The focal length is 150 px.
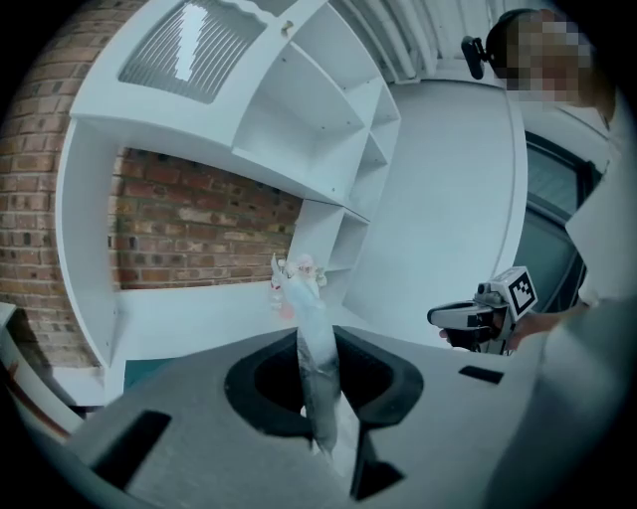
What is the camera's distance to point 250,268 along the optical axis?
0.69 metres

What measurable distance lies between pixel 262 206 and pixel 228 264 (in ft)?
0.98

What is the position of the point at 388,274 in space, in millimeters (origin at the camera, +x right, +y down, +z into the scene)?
(471, 143, 954)

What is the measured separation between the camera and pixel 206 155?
0.26m

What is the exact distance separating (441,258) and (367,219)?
53.5 centimetres

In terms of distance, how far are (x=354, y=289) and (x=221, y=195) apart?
1008 millimetres

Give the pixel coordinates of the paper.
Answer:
(317, 348)

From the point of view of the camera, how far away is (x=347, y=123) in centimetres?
46.1

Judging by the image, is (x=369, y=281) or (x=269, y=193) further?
(x=369, y=281)

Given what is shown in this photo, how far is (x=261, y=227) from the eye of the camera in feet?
2.15

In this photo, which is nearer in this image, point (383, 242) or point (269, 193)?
point (269, 193)

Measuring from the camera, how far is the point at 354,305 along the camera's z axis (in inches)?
42.86

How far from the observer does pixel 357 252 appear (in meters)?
0.78

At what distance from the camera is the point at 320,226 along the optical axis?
1.956 feet

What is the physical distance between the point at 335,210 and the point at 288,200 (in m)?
0.28

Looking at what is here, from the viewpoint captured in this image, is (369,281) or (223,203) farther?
(369,281)

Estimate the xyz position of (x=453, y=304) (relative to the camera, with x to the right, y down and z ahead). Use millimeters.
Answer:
(257, 98, 222)

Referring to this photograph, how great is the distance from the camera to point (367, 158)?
678mm
